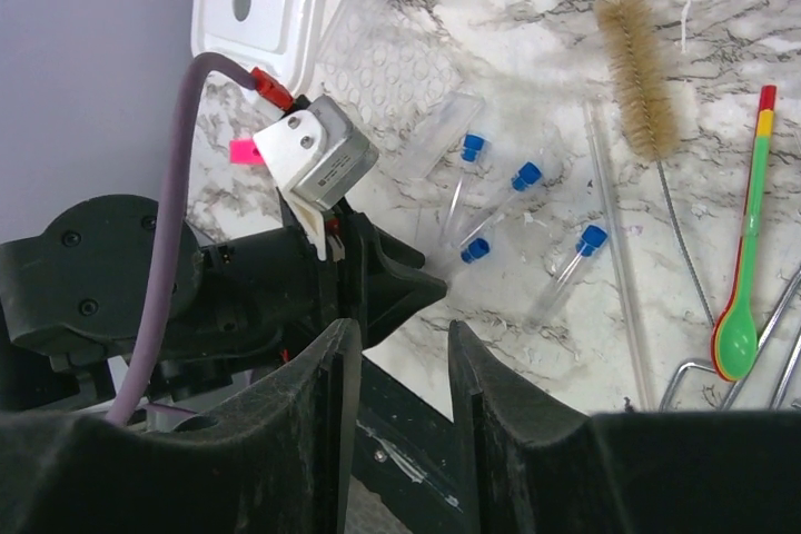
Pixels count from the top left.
**Question:** Looking at this photo directly, which side of the picture is the blue cap located at [595, 236] on, left or right?
**Answer:** Right

**Question:** Camera's-eye view: which sideways move, right or left, would carry the gripper clear of the tan brush located at [631, 43]?
**Answer:** Left

**Question:** Want the tan brush located at [631, 43] closer to the image centre? Push it from which side, left or right?
**Answer:** Right

